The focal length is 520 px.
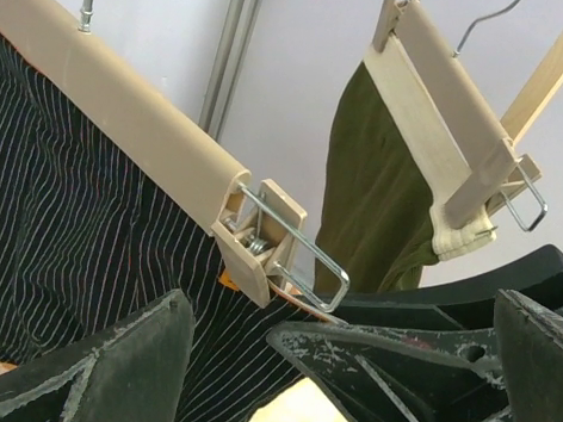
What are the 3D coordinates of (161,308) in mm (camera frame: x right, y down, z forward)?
(-29, 24, 129)

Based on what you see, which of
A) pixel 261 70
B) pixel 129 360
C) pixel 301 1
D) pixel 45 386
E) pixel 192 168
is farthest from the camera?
pixel 261 70

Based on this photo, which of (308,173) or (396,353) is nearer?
(396,353)

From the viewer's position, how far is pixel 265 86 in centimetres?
80.0

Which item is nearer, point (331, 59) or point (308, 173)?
point (331, 59)

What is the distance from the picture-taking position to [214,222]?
0.587ft

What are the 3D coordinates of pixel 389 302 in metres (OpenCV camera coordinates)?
(0.045, 0.038, 0.209)

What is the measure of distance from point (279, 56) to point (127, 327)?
0.698 metres

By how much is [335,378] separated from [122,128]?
128mm

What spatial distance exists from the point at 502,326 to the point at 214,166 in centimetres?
10.5

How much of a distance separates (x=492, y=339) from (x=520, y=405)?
0.063m

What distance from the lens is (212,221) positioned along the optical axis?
0.587 feet

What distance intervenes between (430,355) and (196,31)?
0.648 meters

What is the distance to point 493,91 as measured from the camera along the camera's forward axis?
2.011 feet

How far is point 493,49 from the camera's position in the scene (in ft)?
1.958

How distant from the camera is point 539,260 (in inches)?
7.79

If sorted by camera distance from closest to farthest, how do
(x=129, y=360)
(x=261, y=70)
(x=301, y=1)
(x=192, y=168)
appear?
1. (x=129, y=360)
2. (x=192, y=168)
3. (x=301, y=1)
4. (x=261, y=70)

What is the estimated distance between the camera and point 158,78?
72.6 centimetres

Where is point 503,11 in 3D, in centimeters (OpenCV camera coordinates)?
(25.4, -22.9, 57.3)

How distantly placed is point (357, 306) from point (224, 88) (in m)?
0.662

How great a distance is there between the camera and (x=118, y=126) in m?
0.206

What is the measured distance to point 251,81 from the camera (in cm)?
81.1

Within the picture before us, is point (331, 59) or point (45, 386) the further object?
point (331, 59)
